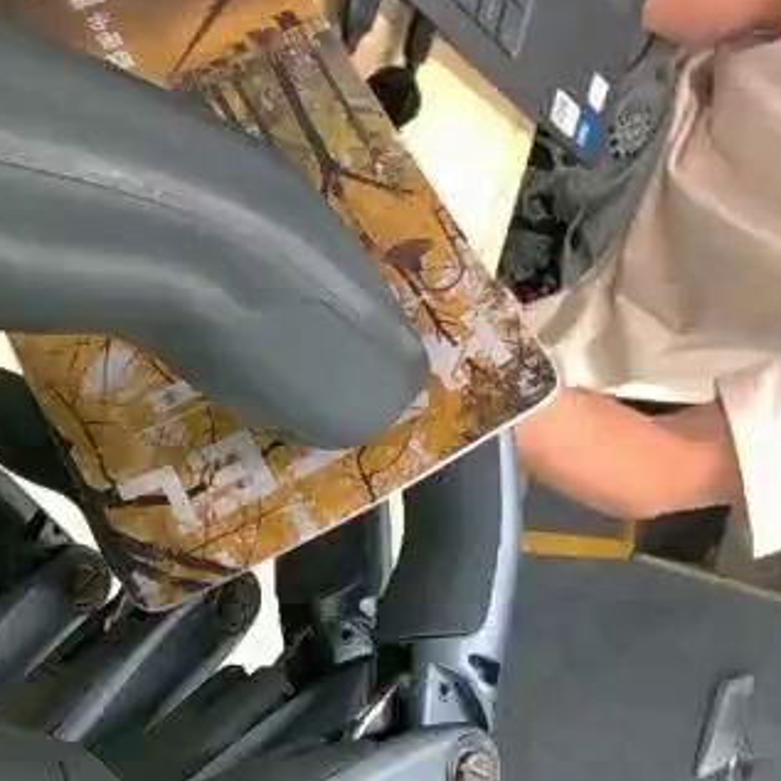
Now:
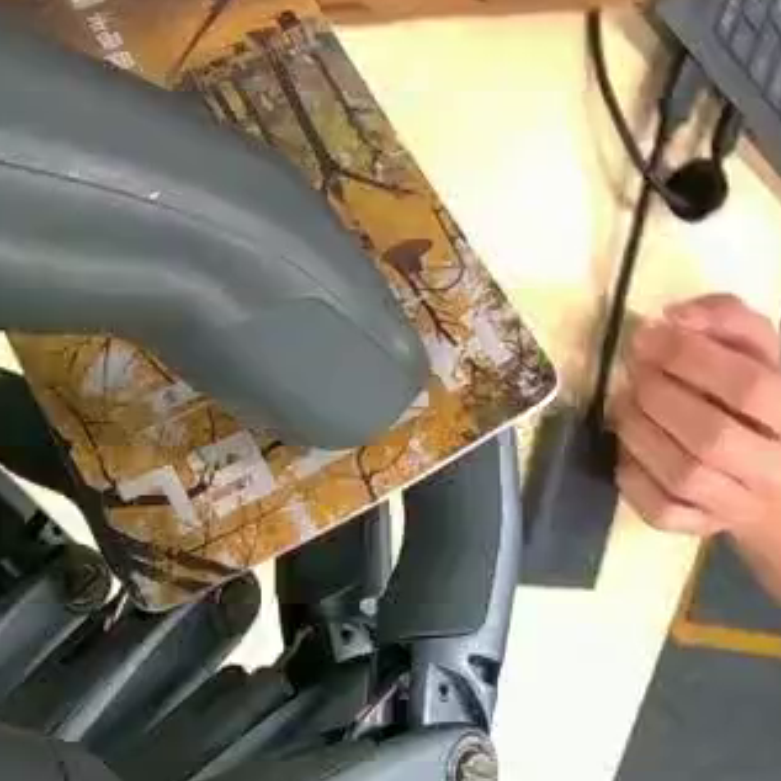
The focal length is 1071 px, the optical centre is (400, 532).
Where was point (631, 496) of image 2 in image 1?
hidden
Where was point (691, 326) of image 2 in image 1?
hidden
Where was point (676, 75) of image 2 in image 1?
out of view
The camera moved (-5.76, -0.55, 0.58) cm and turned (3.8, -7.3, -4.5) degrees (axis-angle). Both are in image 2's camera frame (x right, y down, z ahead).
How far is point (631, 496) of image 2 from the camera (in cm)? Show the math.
In image 1: hidden, so can't triangulate
Estimated depth: about 45.6 cm
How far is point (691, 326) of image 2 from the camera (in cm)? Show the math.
In image 1: hidden, so can't triangulate
Estimated depth: about 42.1 cm
